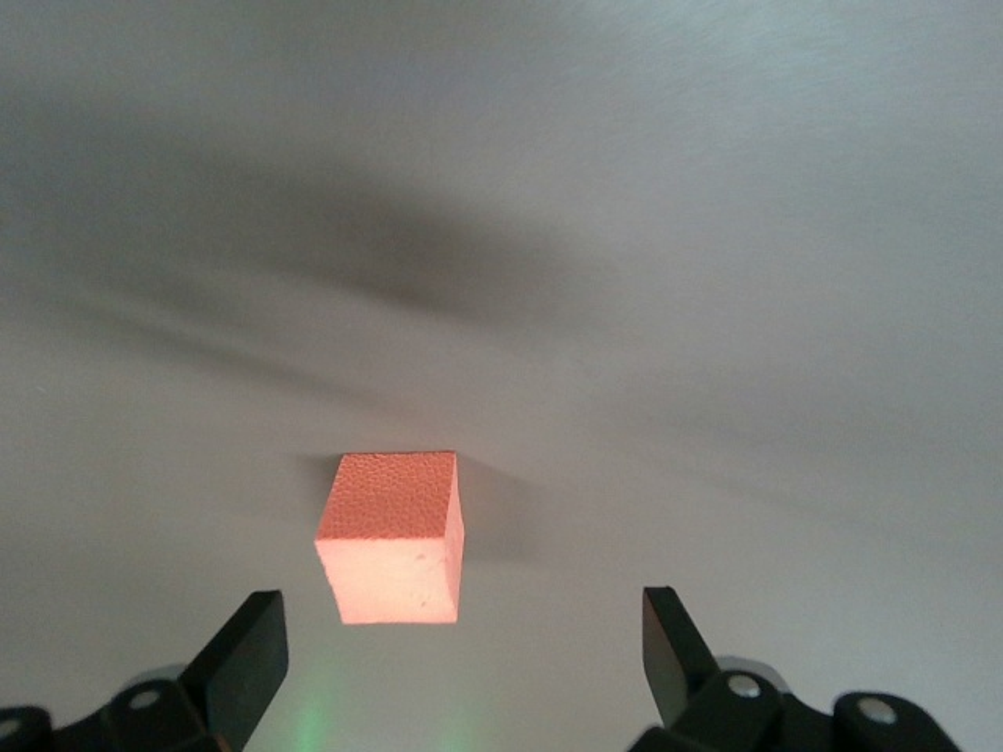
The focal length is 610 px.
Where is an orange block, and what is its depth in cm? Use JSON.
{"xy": [387, 541], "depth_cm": 26.5}
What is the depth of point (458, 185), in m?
0.234
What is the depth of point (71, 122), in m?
0.228
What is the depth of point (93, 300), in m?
0.270
